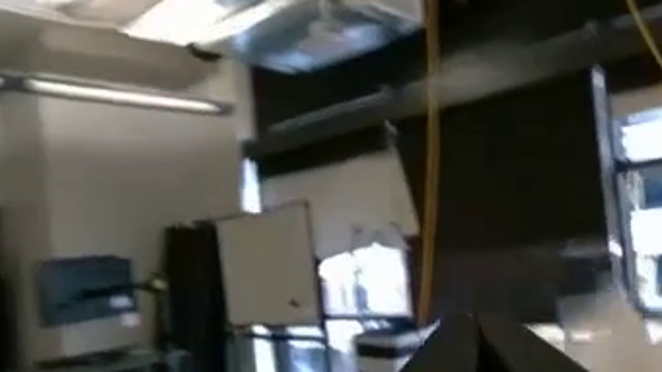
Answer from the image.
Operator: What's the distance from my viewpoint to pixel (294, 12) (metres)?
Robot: 3.50
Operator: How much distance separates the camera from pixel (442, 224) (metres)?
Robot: 3.55
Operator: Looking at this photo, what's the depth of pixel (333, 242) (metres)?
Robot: 4.05
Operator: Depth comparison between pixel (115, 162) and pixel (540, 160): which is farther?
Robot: pixel (115, 162)
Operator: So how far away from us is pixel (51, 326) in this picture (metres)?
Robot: 3.55
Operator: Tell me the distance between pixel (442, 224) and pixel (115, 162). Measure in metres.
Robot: 2.18
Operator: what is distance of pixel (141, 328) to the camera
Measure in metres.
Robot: 4.01
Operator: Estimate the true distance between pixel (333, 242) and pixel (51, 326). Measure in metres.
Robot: 1.65
